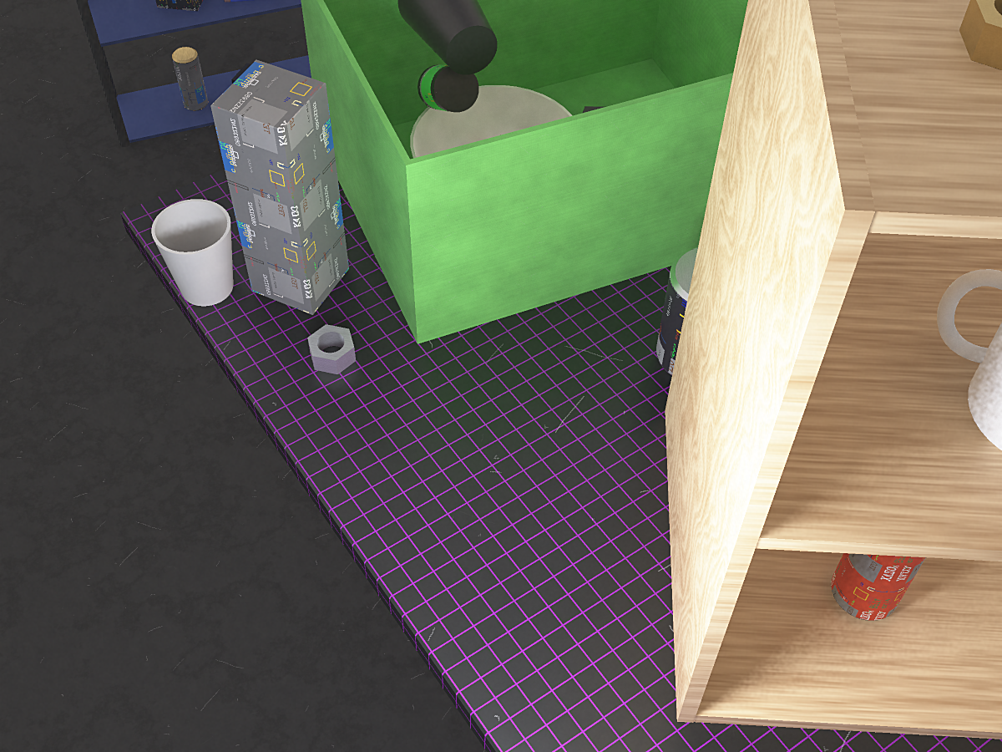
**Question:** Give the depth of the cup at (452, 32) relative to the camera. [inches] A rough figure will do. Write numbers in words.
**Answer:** Forty-two inches.

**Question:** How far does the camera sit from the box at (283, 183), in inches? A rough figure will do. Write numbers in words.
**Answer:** Forty inches.

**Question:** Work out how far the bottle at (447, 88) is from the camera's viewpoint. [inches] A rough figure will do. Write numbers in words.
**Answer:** Forty-four inches.

